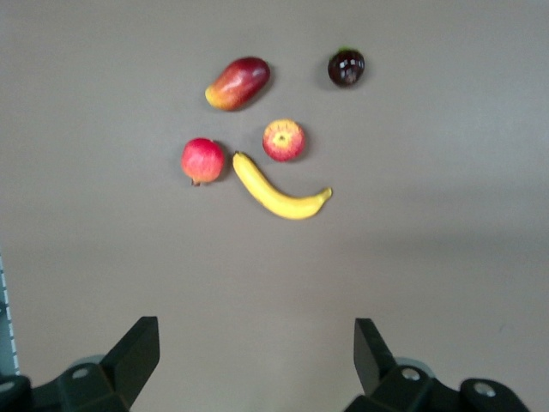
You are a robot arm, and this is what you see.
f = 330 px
What is the separation between the fingertips and the banana? Use a full sentence.
The gap between the jaw tips and the banana is about 0.444 metres.
What is the separation between the fingertips and the apple located at (x=283, y=136)? Use a full sentence.
The gap between the jaw tips and the apple located at (x=283, y=136) is about 0.435 metres.
